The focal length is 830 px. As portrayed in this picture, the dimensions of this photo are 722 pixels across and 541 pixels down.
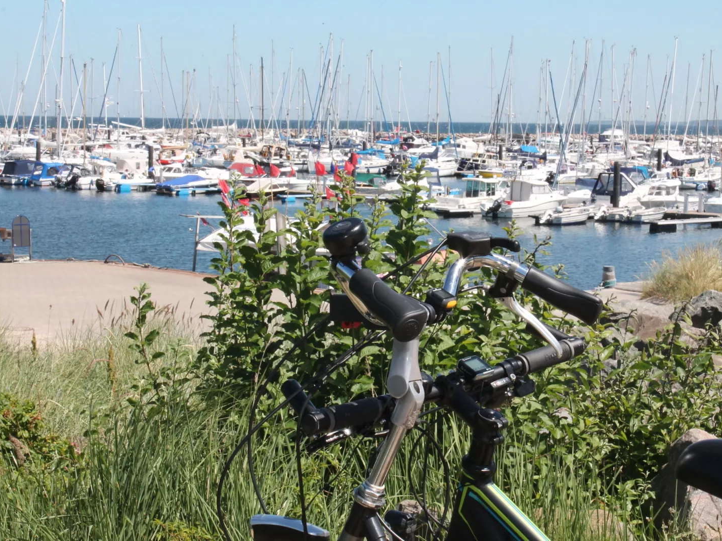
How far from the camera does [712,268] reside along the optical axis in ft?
52.6

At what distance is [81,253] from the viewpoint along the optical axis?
38.8m

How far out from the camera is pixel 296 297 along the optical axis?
4.98 metres

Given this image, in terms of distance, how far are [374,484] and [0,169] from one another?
77.6 metres

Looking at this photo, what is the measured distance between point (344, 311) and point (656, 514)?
8.63 ft

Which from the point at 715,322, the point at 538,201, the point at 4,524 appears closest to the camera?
the point at 4,524

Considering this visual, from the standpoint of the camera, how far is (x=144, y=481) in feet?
11.7

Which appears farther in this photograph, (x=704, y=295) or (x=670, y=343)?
(x=704, y=295)

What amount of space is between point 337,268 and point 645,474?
10.3ft

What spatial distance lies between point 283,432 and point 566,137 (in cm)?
5498

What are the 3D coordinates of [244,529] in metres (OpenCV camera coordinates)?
(-0.50, 1.11, 3.56)

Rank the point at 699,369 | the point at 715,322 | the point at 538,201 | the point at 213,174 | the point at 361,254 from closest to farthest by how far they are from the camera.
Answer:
the point at 361,254 < the point at 699,369 < the point at 715,322 < the point at 538,201 < the point at 213,174

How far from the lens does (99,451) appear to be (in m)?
3.72

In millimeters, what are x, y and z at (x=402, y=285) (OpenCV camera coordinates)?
(247, 88, 4884)

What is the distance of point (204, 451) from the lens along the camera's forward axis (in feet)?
13.4

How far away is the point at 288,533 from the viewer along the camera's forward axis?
7.41 ft

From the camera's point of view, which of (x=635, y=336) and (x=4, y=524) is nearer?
(x=4, y=524)

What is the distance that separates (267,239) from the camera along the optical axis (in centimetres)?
515

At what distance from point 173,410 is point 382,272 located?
1409mm

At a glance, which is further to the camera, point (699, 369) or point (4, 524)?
point (699, 369)

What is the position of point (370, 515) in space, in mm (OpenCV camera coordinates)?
(23, 613, 2074)

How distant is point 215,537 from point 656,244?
39686mm

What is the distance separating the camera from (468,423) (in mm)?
2100
